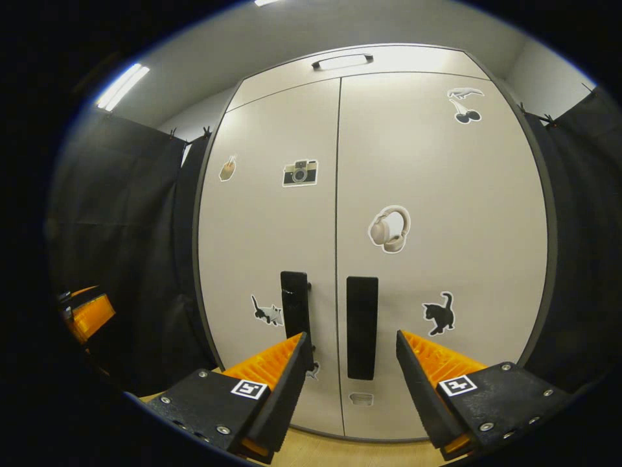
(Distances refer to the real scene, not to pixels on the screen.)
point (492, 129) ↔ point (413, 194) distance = 16.0 centimetres
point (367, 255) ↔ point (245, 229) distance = 17.6 centimetres
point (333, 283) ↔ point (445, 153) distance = 21.4 centimetres
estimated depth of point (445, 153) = 18.2 centimetres
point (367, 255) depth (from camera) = 21.4 centimetres
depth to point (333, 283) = 22.8 centimetres
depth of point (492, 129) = 15.1 centimetres
